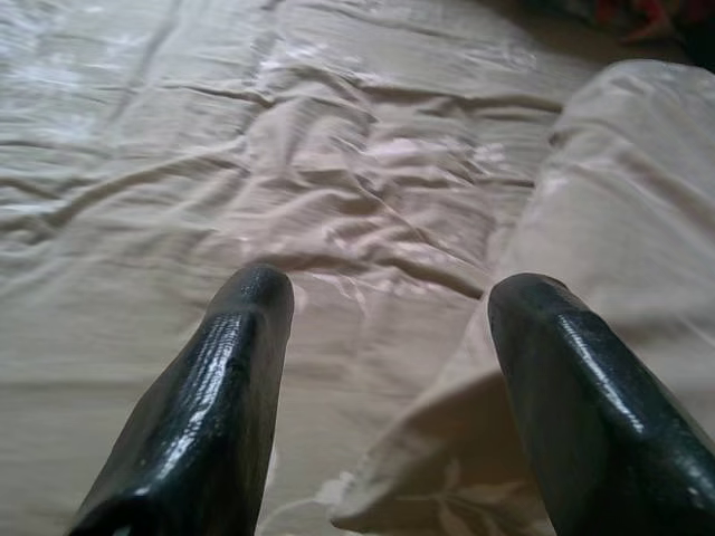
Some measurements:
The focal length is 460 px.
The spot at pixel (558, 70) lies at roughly 0.75m from the camera.
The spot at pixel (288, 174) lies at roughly 0.49m from the camera.
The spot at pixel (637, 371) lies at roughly 0.06m from the camera.
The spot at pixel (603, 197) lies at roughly 0.40m from the camera.
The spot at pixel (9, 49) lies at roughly 0.54m from the camera.
